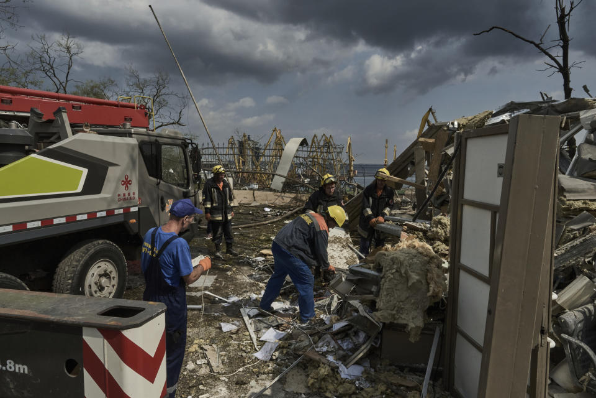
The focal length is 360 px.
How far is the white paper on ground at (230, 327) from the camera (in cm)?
446.5
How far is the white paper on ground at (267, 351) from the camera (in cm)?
394.3
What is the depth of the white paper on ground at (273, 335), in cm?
424.6
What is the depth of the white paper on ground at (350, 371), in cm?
345.3
